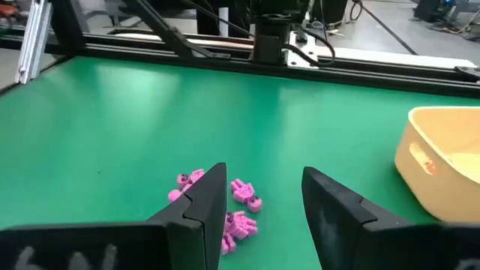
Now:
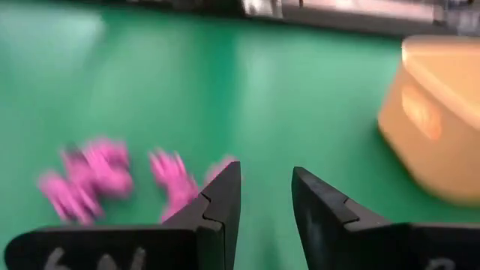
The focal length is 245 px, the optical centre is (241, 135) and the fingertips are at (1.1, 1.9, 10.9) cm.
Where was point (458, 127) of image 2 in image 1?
[448, 169]
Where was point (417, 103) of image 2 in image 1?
[420, 148]
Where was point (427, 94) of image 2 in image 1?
[425, 143]
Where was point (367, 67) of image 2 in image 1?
[389, 113]
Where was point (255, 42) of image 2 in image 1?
[296, 92]
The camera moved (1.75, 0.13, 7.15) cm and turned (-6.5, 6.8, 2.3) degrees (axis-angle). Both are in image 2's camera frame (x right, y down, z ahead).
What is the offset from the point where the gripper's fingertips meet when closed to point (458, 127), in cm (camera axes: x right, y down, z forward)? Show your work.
In image 1: (448, 169)
Lens distortion: small
Corrected for the turn = (448, 169) rotated by (6.5, -6.8, -2.3) degrees = (402, 132)
Disparity in x = 402 − 458 = -56 px
Pixels from centre = 402 − 241 = 161 px
Depth = (focal length × move right − pixels from centre × move ahead) / disparity = (245 × 1.75 − 161 × 7.15) / (-56) = (428.75 − 1151.15) / (-56) = -722.4 / (-56) = 12.9 cm
Right of the camera ≈ 11.6 cm
Down from the camera ≈ -0.4 cm
Offset = (right, down, depth) − fingertips = (11.6, -0.4, 12.9) − (1.1, 1.9, 10.9) = (10.5, -2.3, 2.0) cm
Would closing now pinch that exact spot? no
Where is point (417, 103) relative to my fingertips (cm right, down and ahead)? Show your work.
In image 1: (420, 148)
Lens distortion: small
Corrected for the turn = (420, 148) rotated by (6.5, -6.8, -2.3) degrees = (379, 114)
Disparity in x = 379 − 417 = -38 px
Pixels from centre = 379 − 241 = 138 px
Depth = (focal length × move right − pixels from centre × move ahead) / disparity = (245 × 1.75 − 138 × 7.15) / (-38) = (428.75 − 986.7) / (-38) = -557.95 / (-38) = 14.7 cm
Right of the camera = (x − centre x) × depth / focal length = (417 − 241) × 14.7 / 245 = 10.6 cm
Down from the camera = (y − centre y) × depth / focal length = (103 − 135) × 14.7 / 245 = -1.9 cm
Offset = (right, down, depth) − fingertips = (10.6, -1.9, 14.7) − (1.1, 1.9, 10.9) = (9.5, -3.8, 3.8) cm
Would closing now pinch that exact spot? no
